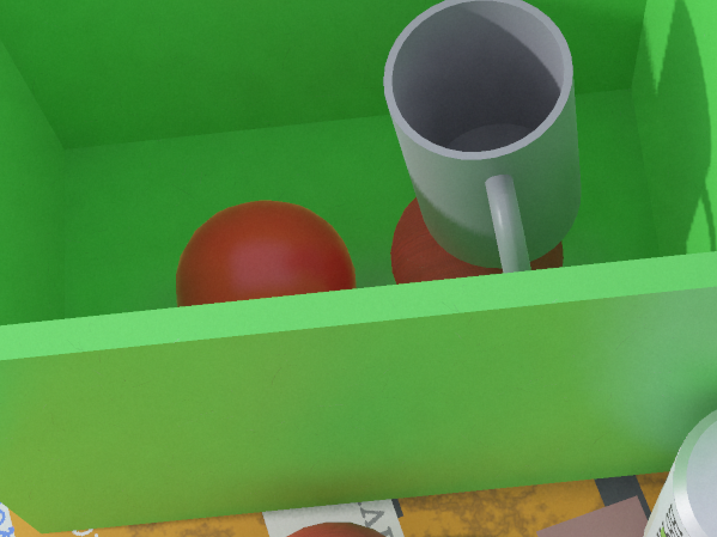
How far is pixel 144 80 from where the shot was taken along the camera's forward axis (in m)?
0.669

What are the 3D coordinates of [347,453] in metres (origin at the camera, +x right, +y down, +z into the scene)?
(-0.004, 0.072, 0.574)

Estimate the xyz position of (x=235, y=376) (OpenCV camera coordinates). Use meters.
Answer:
(-0.040, 0.035, 0.479)

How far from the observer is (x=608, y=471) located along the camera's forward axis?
63.3cm

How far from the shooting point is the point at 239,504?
63.3cm

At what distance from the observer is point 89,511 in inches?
24.54

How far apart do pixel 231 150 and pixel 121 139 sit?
5.4 cm

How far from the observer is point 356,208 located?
0.698 m

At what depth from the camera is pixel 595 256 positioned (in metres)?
0.679

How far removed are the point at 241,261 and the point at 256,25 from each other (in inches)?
4.14

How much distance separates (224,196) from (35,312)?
11.4cm

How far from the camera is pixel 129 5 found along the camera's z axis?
0.613 meters

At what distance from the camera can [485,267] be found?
1.968ft

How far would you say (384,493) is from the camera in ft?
2.085

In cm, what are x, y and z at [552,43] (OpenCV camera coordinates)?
(7.0, -8.1, 52.9)
